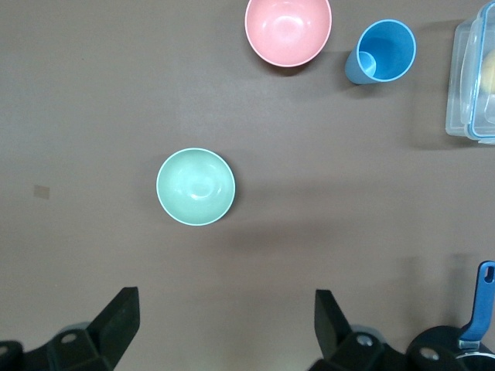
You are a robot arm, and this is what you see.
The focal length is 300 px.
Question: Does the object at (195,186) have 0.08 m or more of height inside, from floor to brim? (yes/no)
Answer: no

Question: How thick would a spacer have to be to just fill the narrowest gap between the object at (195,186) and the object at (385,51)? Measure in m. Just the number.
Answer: 0.25

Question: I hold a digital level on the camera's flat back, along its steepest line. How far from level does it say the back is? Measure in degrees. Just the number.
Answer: 10

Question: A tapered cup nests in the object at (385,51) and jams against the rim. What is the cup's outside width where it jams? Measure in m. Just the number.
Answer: 0.07

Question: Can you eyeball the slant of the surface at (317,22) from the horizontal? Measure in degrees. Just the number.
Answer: 47

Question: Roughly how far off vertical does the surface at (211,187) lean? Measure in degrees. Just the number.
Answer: 85

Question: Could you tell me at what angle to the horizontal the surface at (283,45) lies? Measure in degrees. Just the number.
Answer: 7

